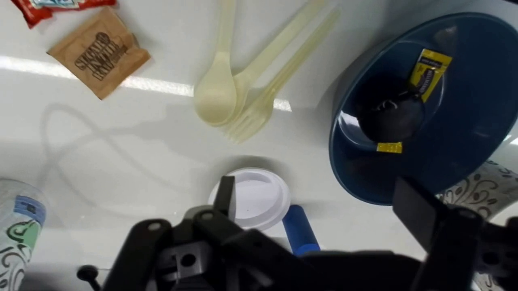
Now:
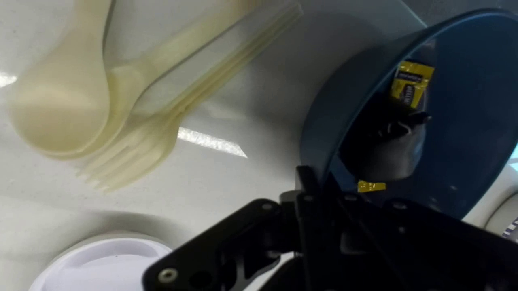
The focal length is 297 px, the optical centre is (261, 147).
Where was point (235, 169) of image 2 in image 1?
[313, 123]
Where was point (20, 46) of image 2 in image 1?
[194, 73]
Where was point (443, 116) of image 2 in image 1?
[471, 63]
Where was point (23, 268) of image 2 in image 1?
[204, 188]
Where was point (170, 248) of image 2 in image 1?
[279, 177]
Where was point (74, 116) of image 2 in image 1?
[221, 103]
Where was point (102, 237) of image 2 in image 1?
[240, 170]
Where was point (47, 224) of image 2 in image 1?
[213, 163]
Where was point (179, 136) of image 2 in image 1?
[274, 107]
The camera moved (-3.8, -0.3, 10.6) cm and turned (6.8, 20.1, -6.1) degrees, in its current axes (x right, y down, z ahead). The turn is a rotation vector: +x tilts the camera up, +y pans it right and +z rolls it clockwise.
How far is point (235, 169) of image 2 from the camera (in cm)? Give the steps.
Same point in image 1: (313, 123)
Lens distortion: small
With the camera's turn undone = (313, 123) rotated by (-6.8, -20.1, 6.1) degrees = (208, 159)
Disparity in x = 208 - 235 = -27 px
Pixels from centre = 208 - 261 = -53 px
Depth = (focal length * move right - pixels from centre * move ahead) / disparity = (297 * (-3.8) - (-53) * 10.6) / (-27) = (-1128.6 - (-561.8)) / (-27) = -566.8 / (-27) = 21.0 cm
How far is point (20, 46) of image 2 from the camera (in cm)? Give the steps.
Same point in image 1: (194, 73)
Lens distortion: small
With the camera's turn undone = (194, 73) rotated by (-6.8, -20.1, 6.1) degrees = (81, 88)
Disparity in x = 81 - 20 = 61 px
Pixels from centre = 81 - 261 = -180 px
Depth = (focal length * move right - pixels from centre * move ahead) / disparity = (297 * (-3.8) - (-180) * 10.6) / 61 = (-1128.6 - (-1908)) / 61 = 779.4 / 61 = 12.8 cm
